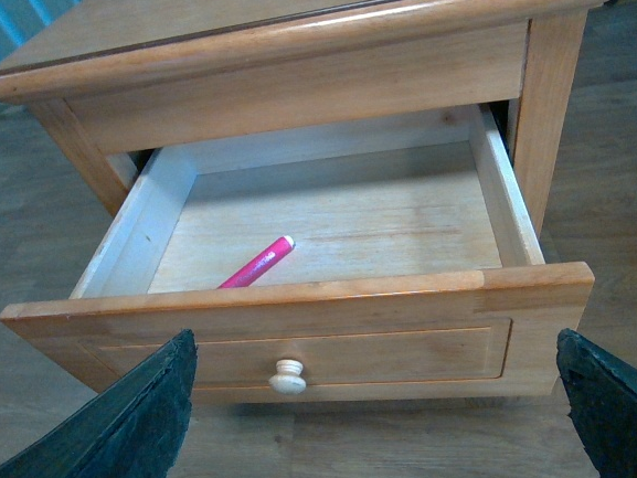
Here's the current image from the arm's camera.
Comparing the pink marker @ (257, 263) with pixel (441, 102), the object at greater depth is the pink marker @ (257, 263).
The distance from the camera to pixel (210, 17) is 14 inches.
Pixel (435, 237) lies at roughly 16 inches from the camera.
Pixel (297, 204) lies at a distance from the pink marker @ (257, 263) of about 4 inches.
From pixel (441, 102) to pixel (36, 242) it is 42 inches.
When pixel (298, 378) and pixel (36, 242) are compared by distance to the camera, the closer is pixel (298, 378).
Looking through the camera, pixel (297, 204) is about 19 inches away.
